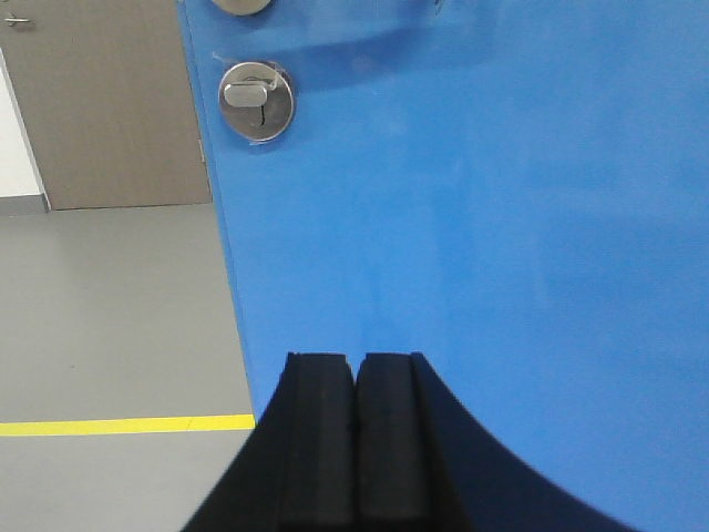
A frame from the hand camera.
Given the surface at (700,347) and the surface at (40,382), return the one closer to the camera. the surface at (700,347)
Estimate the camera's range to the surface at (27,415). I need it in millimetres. 1565 millimeters
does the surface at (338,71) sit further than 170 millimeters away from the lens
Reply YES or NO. YES
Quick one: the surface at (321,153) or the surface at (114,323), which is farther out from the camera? the surface at (114,323)
